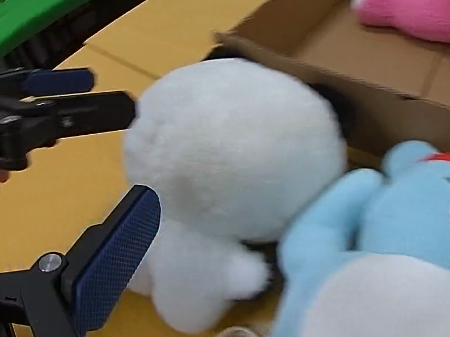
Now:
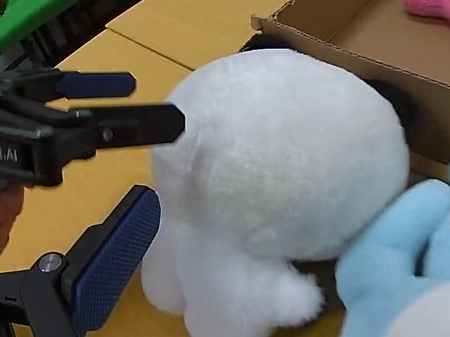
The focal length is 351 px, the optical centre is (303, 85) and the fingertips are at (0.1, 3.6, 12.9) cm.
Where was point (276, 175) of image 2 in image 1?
[223, 164]
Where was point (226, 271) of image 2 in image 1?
[185, 250]
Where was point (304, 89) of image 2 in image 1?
[246, 92]
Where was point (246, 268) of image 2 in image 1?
[202, 247]
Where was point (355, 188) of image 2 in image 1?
[292, 175]
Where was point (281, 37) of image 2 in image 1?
[237, 48]
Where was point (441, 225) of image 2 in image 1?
[370, 207]
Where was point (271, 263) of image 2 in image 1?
[222, 241]
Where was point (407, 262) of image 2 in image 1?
[339, 238]
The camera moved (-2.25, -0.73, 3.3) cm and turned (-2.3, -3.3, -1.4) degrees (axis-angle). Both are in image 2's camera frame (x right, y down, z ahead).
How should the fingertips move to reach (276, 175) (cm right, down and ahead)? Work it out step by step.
Match in image 1: (223, 164)
Lens distortion: too large to triangulate
Depth ≈ 15.4 cm
Right of the camera ≈ -1.2 cm
Down from the camera ≈ 4.1 cm
From the fingertips = (right, down, depth) − fingertips = (-1.2, 4.1, 15.4) − (0.1, 3.6, 12.9) = (-1.3, 0.5, 2.5) cm
Between the fingers? no
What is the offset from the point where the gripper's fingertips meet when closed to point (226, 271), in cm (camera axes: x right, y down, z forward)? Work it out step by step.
Match in image 1: (185, 250)
Lens distortion: large, but it has little effect on this depth
Without the rotation = (185, 250) rotated by (2.3, 3.3, 1.4) degrees = (205, 228)
Shift in y = 228 − 271 = -43 px
Pixels from centre = 228 − 85 = 143 px
Depth = (focal length × move down − pixels from centre × move ahead) / shift = (351 × (-0.73) − 143 × 3.3) / (-43) = (-256.23 − 471.9) / (-43) = -728.13 / (-43) = 16.9 cm
Right of the camera ≈ -4.2 cm
Down from the camera ≈ 10.2 cm
From the fingertips = (right, down, depth) − fingertips = (-4.2, 10.2, 16.9) − (0.1, 3.6, 12.9) = (-4.3, 6.6, 4.0) cm
Between the fingers? no
